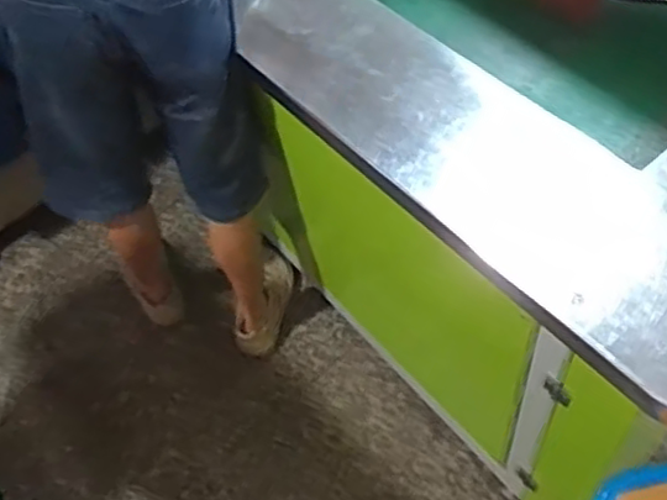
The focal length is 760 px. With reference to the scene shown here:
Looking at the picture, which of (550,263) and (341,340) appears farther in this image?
(341,340)

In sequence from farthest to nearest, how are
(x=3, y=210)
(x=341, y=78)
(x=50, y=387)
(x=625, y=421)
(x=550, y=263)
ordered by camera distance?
(x=3, y=210), (x=50, y=387), (x=625, y=421), (x=341, y=78), (x=550, y=263)

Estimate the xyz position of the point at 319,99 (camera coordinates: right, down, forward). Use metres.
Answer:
(-0.020, -0.230, 1.133)

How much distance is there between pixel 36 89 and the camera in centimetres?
111.4

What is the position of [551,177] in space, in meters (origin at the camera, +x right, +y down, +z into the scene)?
(0.288, -0.097, 0.982)

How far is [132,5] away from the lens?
99.8 centimetres

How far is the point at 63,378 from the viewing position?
5.291 feet

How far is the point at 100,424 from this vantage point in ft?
5.17

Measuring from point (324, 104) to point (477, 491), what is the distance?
747 mm

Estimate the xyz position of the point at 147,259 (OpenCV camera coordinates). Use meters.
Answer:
(-0.385, 0.015, 1.618)

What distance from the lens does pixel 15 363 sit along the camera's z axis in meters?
1.68

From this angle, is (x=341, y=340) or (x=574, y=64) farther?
(x=341, y=340)

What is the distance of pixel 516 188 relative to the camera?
38.30 inches

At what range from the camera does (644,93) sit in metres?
1.07

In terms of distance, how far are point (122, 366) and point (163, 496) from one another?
0.29m

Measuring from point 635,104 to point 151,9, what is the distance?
27.26 inches

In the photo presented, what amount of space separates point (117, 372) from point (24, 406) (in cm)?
18.5

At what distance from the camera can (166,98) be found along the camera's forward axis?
113.9 centimetres

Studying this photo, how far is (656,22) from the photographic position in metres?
1.15

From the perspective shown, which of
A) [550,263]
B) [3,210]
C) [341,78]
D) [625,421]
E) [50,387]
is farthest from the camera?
[3,210]

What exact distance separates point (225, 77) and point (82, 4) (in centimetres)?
24.4

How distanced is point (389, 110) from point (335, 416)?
0.74 metres

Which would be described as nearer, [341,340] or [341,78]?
[341,78]
